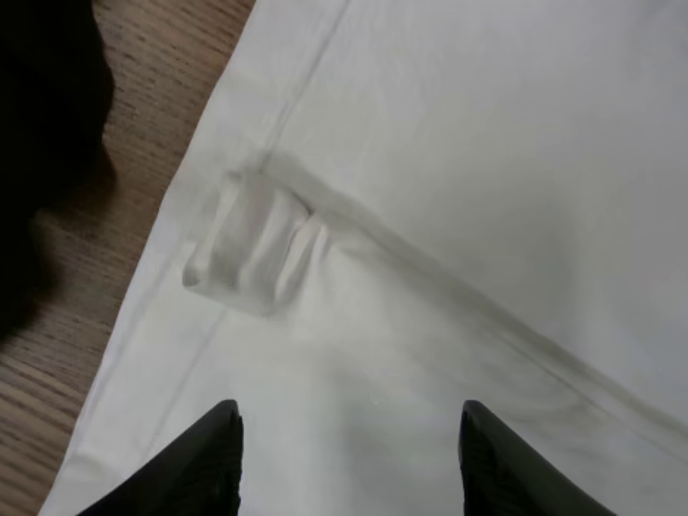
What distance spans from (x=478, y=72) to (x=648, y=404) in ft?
0.505

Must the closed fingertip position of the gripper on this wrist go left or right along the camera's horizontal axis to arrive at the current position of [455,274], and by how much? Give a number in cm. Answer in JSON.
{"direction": "right", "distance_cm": 4.1}

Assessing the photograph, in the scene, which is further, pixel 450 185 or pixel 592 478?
pixel 592 478

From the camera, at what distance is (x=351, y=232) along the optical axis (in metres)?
0.170

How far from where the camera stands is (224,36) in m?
0.155

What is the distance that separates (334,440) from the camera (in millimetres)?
186

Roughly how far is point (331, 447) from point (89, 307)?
10.6 centimetres

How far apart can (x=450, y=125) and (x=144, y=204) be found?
112 millimetres

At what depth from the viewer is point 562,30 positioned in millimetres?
161

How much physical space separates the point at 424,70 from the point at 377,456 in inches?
5.87

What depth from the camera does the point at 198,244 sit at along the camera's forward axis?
0.168 m

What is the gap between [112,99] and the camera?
0.157 m

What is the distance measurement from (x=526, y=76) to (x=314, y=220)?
0.091 metres

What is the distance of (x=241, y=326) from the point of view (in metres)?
0.174

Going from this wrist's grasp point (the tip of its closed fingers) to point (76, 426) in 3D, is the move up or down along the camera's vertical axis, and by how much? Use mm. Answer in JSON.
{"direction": "down", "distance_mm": 30}

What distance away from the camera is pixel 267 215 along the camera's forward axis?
167 millimetres

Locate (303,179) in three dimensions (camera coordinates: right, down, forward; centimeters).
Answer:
(-1.4, -2.8, 16.5)

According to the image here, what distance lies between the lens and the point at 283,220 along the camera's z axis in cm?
16.8

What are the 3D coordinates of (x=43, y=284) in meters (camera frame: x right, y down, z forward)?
(-0.107, 0.009, 0.167)

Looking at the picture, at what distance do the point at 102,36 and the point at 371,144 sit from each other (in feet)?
0.313

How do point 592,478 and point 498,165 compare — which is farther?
point 592,478

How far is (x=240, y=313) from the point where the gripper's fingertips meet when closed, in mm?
89

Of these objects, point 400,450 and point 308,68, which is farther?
point 400,450

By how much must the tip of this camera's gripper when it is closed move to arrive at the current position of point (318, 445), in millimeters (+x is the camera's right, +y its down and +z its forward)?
(-11, 41, 91)

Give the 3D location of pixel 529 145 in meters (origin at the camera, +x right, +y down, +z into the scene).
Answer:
(0.068, -0.041, 0.168)
